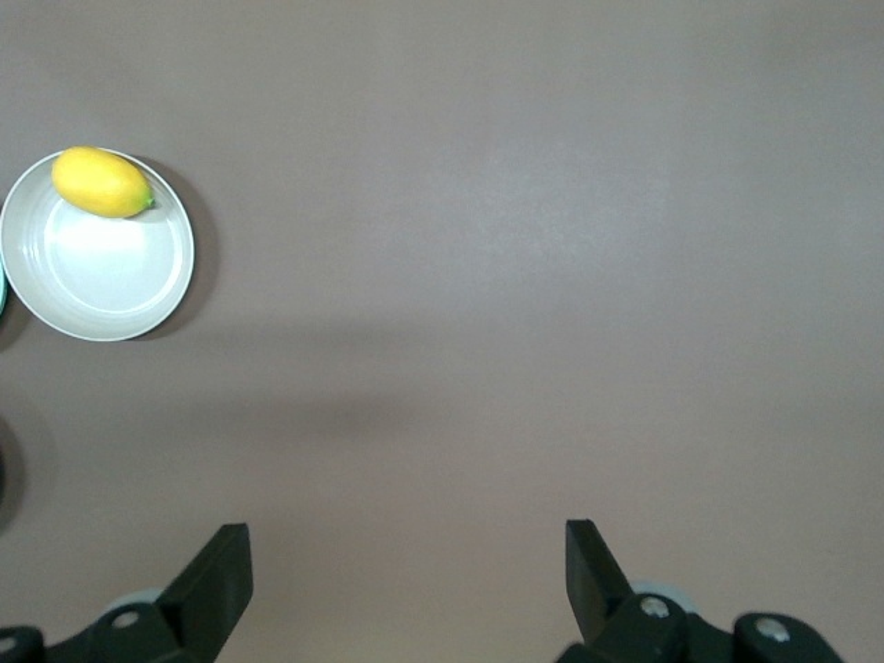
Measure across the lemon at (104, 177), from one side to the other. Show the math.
Physical size ~ 6.2 cm
Opposite edges: (93, 213), (113, 153)
Apparent size = sqrt((113 - 93)**2 + (213 - 153)**2) = 63 px
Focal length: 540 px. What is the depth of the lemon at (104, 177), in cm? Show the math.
Distance from the camera = focal length * physical size / apparent size = 540 * 6.2 / 63 = 53.1 cm
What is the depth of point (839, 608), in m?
0.630
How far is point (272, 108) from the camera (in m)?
0.552
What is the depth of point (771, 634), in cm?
9.3
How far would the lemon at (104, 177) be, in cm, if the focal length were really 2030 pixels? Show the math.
Distance from the camera = focal length * physical size / apparent size = 2030 * 6.2 / 63 = 199.8 cm
